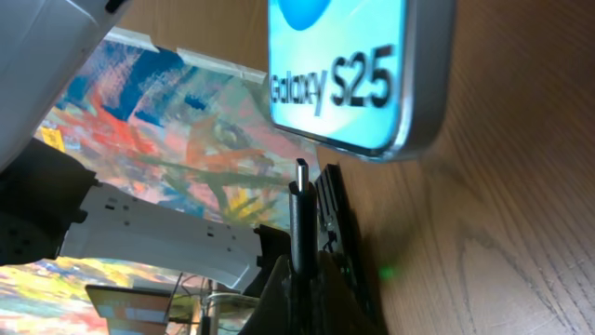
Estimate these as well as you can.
Point (x=482, y=103) lies at roughly 300 mm from the camera.
From the viewpoint, point (x=261, y=175) is farther than point (x=211, y=23) by approximately 435 mm.
Given point (x=437, y=152) and point (x=535, y=291), the farther one from the lens is point (x=437, y=152).
Point (x=211, y=23) lies at a distance from point (x=528, y=283) of about 731 mm.
